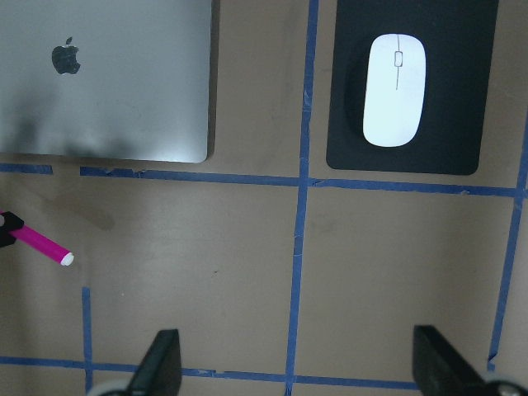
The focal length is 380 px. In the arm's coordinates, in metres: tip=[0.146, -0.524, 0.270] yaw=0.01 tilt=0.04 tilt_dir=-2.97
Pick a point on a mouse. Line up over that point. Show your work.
Mouse: pixel (394, 92)
Where the gripper would land: (287, 225)
Gap right in the picture ~ 0.109 m
Gap up in the picture ~ 0.140 m
Picture right, in the arm's axes = (cos(yaw), sin(yaw)) = (cos(0.01), sin(0.01)) = (1.000, 0.010)
Picture up, in the arm's axes = (-sin(yaw), cos(yaw)) = (-0.010, 1.000)
Move = gap right * picture right + gap up * picture up = 0.109 * (1.000, 0.010) + 0.140 * (-0.010, 1.000) = (0.108, 0.141) m
Target = tip + move = (0.146, -0.524) + (0.108, 0.141) = (0.254, -0.383) m
Distance to move = sqrt(0.108**2 + 0.141**2) = 0.178 m
Already lined up (within 0.02 m)? 0.178 >= 0.02, so no
